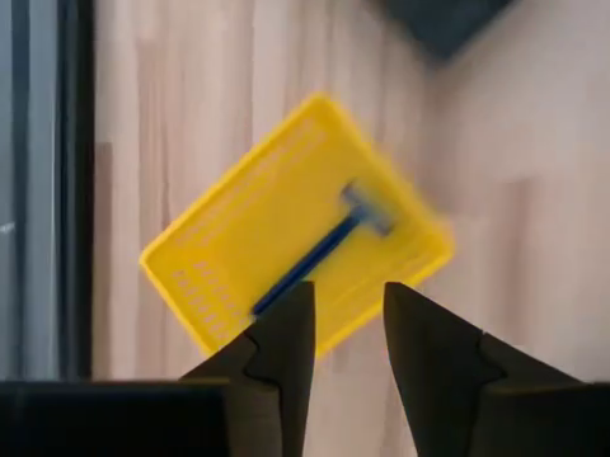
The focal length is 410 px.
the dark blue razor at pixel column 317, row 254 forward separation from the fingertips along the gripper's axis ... 15.9 cm
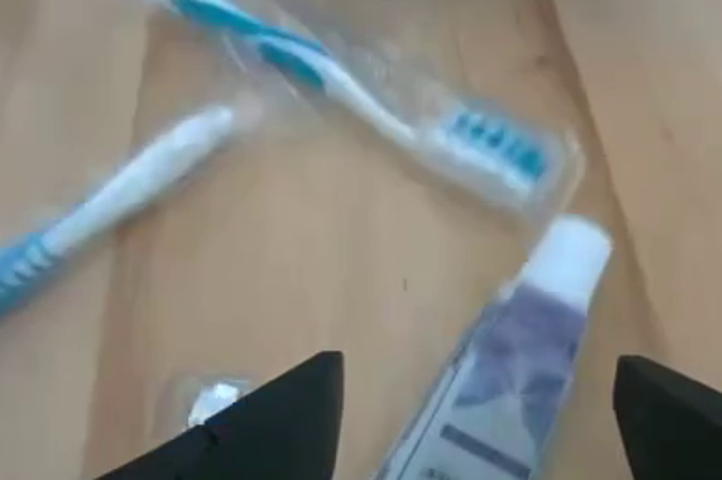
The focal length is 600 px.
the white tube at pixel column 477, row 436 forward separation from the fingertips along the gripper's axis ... 0.5 cm
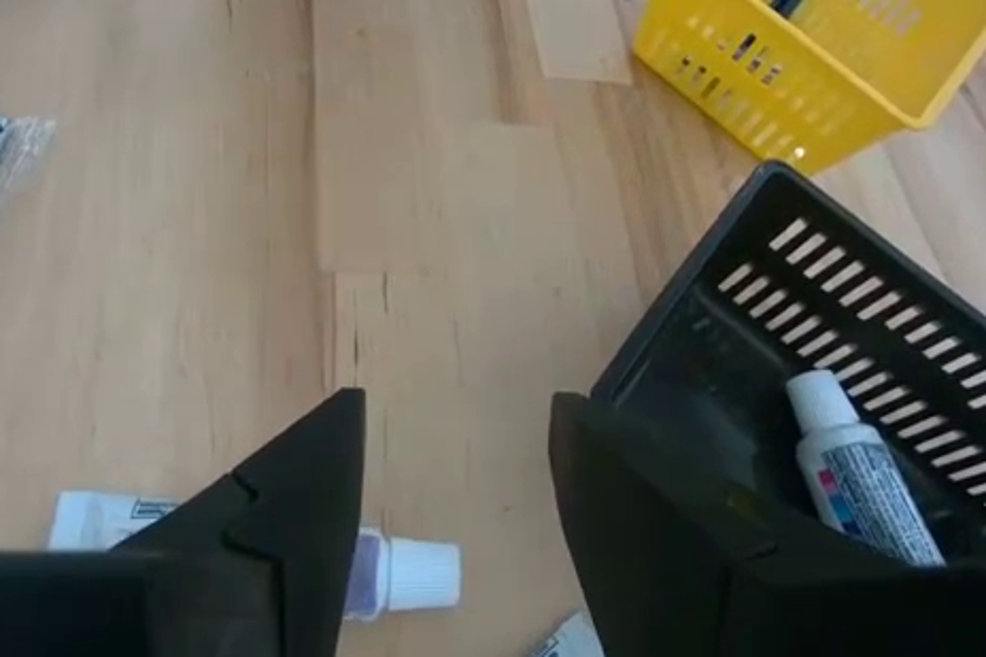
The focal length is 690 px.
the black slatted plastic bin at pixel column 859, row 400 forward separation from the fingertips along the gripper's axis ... 10.9 cm
